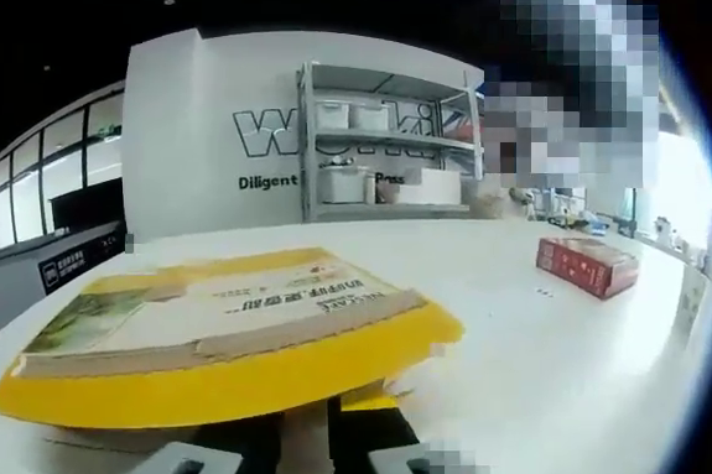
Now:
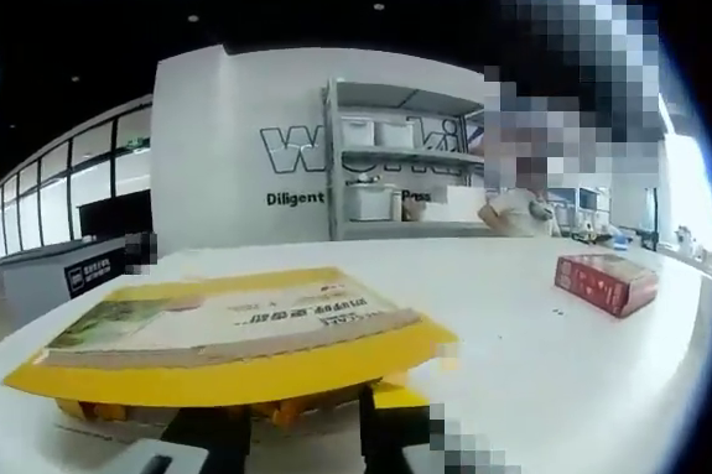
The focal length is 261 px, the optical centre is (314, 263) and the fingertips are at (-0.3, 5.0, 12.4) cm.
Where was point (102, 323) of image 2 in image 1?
[80, 320]
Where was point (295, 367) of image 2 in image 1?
[310, 362]
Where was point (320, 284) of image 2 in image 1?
[309, 265]
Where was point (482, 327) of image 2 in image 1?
[473, 307]
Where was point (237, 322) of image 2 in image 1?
[227, 310]
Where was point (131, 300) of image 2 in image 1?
[110, 291]
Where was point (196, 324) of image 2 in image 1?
[182, 315]
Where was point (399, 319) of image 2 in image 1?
[402, 302]
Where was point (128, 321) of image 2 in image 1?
[108, 315]
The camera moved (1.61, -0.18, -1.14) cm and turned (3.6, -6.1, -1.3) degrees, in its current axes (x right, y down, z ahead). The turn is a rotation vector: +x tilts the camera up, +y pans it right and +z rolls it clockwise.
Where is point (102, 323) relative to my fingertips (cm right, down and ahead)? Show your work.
Match in image 1: (80, 320)
Lens distortion: too large to triangulate
Estimated depth ≈ 13.9 cm
Right of the camera ≈ -15.5 cm
Down from the camera ≈ 4.4 cm
From the fingertips = (right, down, depth) - fingertips = (-15.5, 4.4, 13.9) - (-0.3, 5.0, 12.4) = (-15.2, -0.6, 1.5) cm
Between the fingers? no
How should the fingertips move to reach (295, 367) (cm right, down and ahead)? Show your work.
Match in image 1: (310, 362)
Lens distortion: small
With the camera's turn undone = (310, 362) rotated by (-3.6, 6.1, 1.3) degrees = (336, 382)
Parallax in x = 336 - 295 = 41 px
Pixels from centre = 336 - 314 = 22 px
Depth = (focal length * move right - pixels from centre * move ahead) / parallax = (261 * 1.61 - 22 * (-1.14)) / 41 = (420.21 - (-25.08)) / 41 = 445.29 / 41 = 10.9 cm
Right of the camera ≈ -0.9 cm
Down from the camera ≈ 4.6 cm
From the fingertips = (right, down, depth) - fingertips = (-0.9, 4.6, 10.9) - (-0.3, 5.0, 12.4) = (-0.6, -0.4, -1.5) cm
Between the fingers? yes
